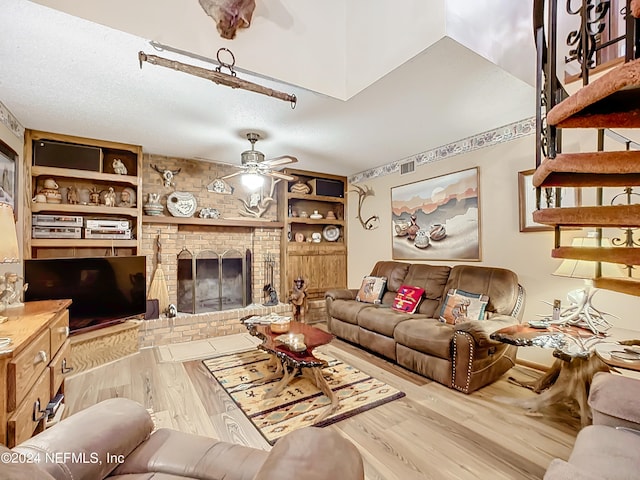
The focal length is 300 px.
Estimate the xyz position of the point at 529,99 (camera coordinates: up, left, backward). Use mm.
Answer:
(1235, -1842, -2658)

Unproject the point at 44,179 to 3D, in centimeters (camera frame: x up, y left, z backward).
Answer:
(69, 315, -345)

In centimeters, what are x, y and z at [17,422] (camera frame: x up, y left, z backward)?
(-74, 123, -123)

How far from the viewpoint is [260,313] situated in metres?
4.44

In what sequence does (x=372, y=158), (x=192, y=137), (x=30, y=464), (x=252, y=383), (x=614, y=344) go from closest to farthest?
(x=30, y=464)
(x=614, y=344)
(x=252, y=383)
(x=192, y=137)
(x=372, y=158)

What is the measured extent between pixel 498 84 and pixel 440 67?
2.05 ft

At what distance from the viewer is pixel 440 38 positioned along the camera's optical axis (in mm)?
1842

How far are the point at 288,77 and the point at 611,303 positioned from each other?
326 centimetres

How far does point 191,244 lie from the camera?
4387 millimetres

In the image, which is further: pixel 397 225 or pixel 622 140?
pixel 397 225

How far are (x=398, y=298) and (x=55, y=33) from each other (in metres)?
3.80

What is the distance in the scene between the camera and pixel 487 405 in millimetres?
2395

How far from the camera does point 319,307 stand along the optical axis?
522 centimetres

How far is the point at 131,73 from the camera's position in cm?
221

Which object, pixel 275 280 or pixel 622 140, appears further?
pixel 275 280

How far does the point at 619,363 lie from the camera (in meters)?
1.64

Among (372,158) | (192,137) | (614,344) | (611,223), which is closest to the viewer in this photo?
(611,223)

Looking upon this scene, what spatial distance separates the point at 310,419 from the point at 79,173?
12.0ft

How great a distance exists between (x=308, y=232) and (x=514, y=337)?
3663mm

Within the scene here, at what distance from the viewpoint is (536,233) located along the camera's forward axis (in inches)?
119

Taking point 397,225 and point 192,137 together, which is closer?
point 192,137

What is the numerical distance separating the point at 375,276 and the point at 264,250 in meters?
1.81

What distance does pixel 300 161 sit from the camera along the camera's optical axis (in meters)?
4.57
